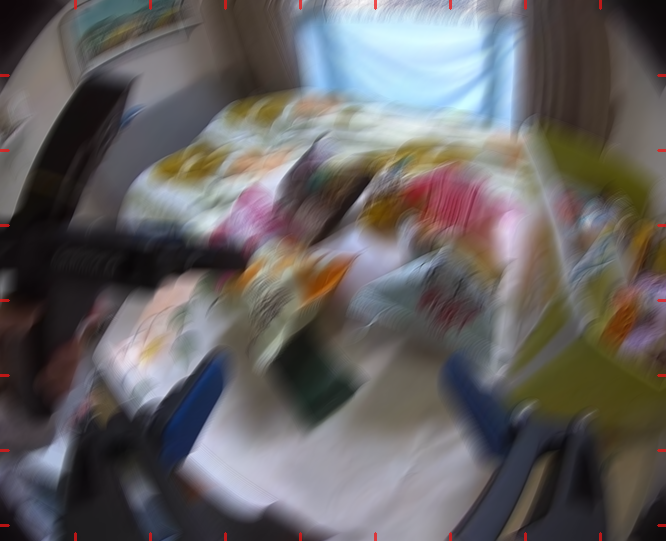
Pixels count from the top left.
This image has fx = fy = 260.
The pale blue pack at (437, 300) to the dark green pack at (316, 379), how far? Around 0.109 meters.
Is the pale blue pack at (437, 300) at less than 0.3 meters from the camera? Yes.
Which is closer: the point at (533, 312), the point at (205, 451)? The point at (533, 312).
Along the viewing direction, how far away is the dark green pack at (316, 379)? Around 0.191 meters.
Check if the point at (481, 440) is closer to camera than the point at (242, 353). Yes.
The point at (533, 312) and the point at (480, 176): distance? Around 0.660 meters.
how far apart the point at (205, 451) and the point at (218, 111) Around 1.534 meters.
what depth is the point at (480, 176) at Around 0.605 meters.
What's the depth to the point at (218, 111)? Around 1.081 meters.
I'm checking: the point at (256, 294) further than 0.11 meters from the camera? Yes.
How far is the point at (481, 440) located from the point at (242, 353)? Around 0.209 meters.
